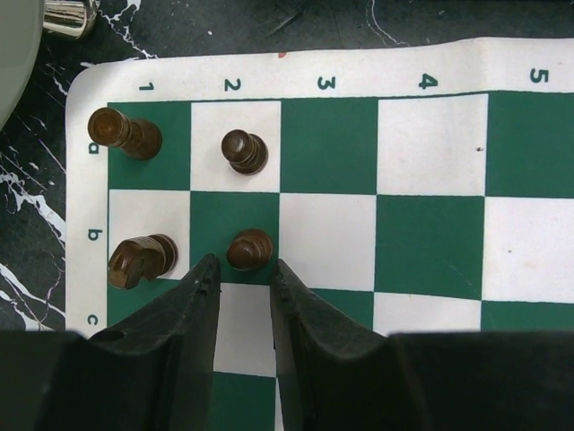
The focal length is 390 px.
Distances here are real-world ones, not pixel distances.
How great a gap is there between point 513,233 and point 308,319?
3.89 inches

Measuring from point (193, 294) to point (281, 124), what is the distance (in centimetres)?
8.1

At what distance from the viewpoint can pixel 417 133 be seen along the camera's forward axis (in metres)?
0.149

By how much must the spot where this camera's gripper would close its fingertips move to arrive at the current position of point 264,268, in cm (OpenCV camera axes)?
(0.8, 0.2, 0.6)

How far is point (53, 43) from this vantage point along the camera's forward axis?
0.163 m

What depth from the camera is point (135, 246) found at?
0.127 m

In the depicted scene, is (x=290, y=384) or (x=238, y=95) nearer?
(x=290, y=384)

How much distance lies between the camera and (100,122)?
129 millimetres

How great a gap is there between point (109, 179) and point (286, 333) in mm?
112

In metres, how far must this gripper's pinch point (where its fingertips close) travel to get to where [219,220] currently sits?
0.022

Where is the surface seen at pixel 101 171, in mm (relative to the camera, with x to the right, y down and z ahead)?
(-80, -19, 160)

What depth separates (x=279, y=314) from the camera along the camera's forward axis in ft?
0.353

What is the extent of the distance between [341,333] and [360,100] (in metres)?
0.101

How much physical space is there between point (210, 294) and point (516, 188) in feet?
0.376

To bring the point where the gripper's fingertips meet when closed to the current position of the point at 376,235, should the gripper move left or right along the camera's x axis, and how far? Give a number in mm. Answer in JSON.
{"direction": "right", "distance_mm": 50}

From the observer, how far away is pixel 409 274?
0.150 meters

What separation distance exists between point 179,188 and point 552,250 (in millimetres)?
141

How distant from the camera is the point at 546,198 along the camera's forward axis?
146mm

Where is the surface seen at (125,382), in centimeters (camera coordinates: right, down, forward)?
(-2.0, 2.1, 4.5)

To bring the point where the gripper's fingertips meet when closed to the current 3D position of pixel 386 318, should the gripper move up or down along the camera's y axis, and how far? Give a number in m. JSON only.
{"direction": "down", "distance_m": 0.020}

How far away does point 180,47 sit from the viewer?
0.520 ft

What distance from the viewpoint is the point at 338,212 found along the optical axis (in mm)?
152

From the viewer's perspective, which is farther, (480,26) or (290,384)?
(480,26)

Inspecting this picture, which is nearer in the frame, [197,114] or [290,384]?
[290,384]

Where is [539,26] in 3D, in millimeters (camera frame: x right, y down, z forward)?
(90, -67, 147)
